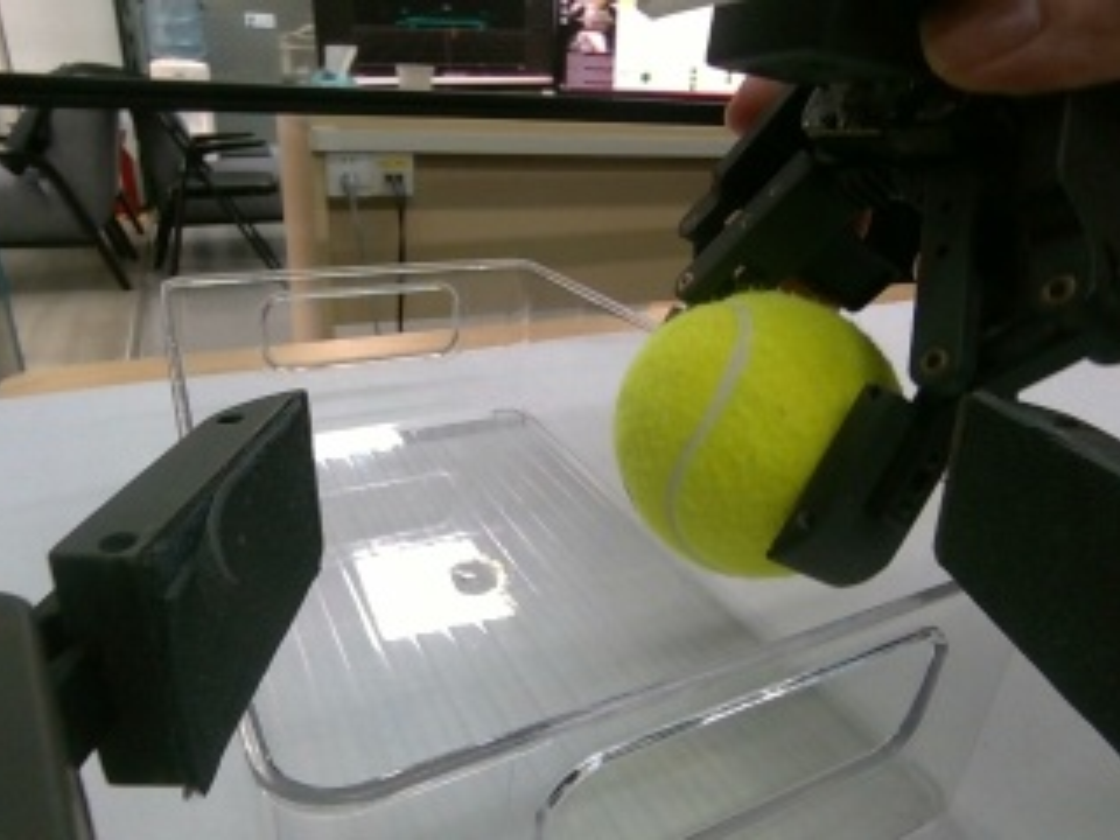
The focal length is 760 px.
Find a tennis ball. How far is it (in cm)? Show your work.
Pixel: (754, 372)
Opposite edges: (664, 539), (811, 301)
Size in pixels = √((811 − 664)² + (539 − 301)²) = 280 px
True size ≈ 6.1 cm
Depth = focal length × true size / size in pixels = 760 × 6.1 / 280 = 16.6 cm
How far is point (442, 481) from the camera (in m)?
0.341
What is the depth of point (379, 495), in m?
0.329
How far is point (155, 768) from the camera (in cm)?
6.9
